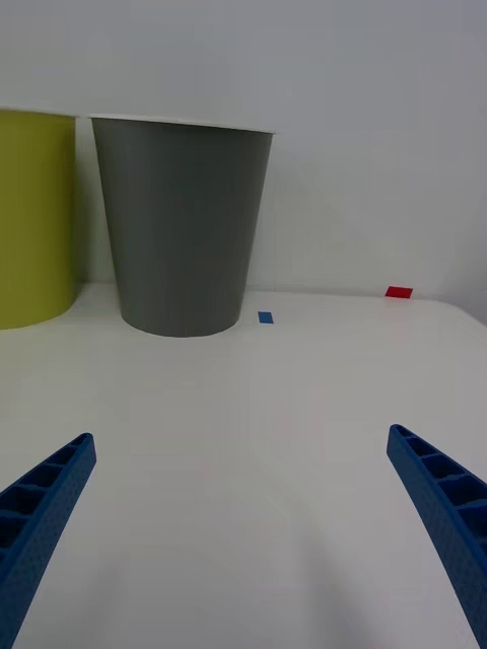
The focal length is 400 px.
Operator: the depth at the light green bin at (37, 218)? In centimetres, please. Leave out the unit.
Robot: 41.8
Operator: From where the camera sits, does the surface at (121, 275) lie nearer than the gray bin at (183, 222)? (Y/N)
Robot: N.
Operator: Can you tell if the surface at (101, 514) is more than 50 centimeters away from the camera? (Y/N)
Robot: N.
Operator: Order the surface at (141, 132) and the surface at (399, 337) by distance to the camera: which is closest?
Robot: surface at (141, 132)
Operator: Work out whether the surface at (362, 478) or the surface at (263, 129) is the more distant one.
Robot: surface at (263, 129)
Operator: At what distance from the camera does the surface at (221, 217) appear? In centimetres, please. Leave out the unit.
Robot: 41.3
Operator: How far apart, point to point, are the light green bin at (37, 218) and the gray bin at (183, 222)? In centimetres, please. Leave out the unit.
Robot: 15.8
